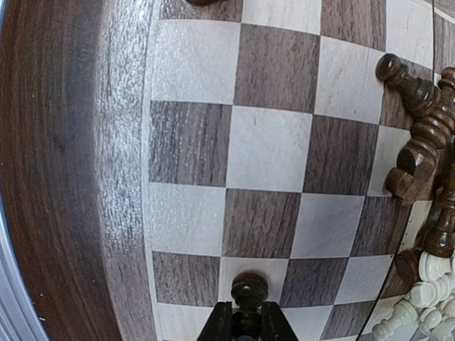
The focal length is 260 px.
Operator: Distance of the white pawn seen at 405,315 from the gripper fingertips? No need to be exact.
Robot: 10 centimetres
